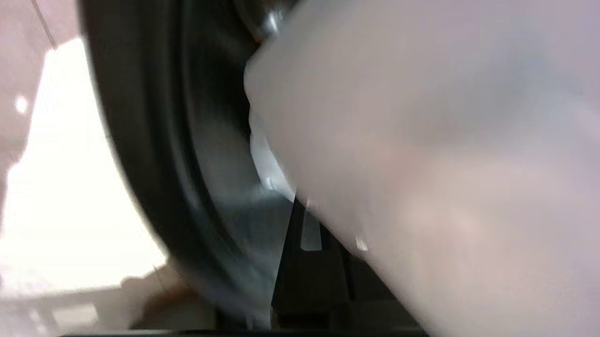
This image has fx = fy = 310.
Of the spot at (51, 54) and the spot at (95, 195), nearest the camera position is the spot at (51, 54).
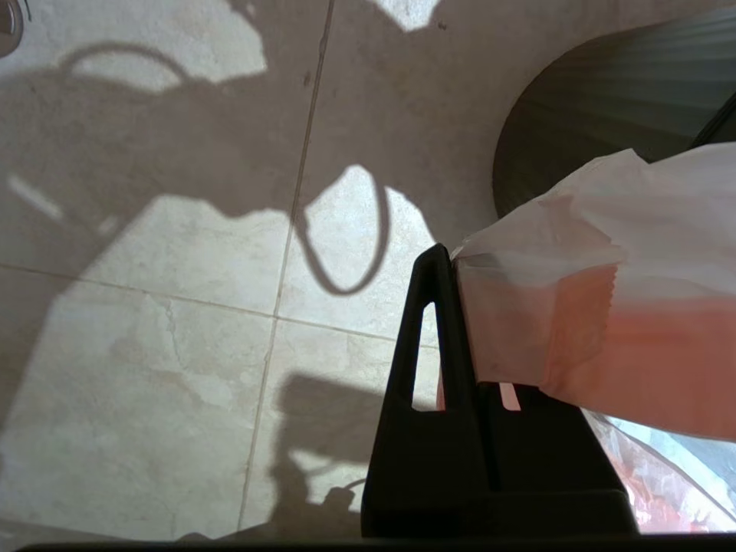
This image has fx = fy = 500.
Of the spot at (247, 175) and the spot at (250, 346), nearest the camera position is the spot at (247, 175).
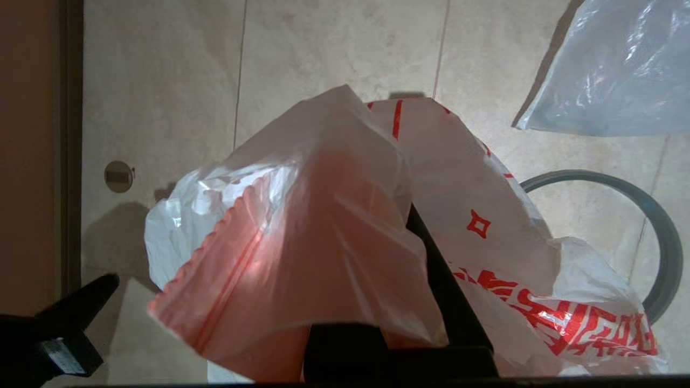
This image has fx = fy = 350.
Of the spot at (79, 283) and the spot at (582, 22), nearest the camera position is the spot at (582, 22).
